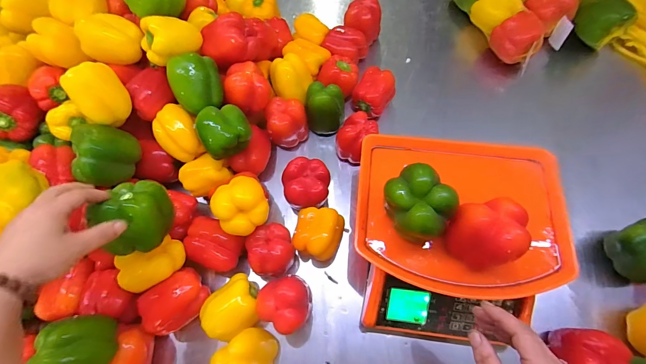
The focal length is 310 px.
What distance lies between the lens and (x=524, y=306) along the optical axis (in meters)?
0.44

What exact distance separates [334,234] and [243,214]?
0.473ft

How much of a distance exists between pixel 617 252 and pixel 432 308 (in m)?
0.33

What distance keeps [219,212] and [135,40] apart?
0.34 metres

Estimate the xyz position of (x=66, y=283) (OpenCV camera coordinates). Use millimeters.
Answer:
(-391, 155, 470)

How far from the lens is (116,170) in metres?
0.49

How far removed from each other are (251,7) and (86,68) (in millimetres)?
382

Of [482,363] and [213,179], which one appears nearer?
[482,363]

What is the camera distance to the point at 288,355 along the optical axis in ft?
2.36

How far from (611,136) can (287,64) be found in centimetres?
134.4

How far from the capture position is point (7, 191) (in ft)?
1.31

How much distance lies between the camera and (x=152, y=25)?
0.47m

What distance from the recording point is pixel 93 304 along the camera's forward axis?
449mm

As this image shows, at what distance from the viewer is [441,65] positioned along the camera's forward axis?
0.73m

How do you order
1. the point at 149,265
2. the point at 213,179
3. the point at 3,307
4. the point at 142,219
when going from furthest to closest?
1. the point at 213,179
2. the point at 149,265
3. the point at 142,219
4. the point at 3,307

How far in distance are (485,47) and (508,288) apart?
59.6 centimetres

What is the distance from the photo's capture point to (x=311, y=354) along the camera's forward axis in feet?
2.30

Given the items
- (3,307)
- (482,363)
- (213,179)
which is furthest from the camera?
(213,179)

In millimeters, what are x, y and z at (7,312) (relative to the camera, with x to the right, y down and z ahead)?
(-266, 110, 260)

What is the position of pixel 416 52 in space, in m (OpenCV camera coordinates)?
(0.222, -0.308, 0.731)

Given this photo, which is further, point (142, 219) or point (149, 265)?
point (149, 265)

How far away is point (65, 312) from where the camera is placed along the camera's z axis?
0.47 meters
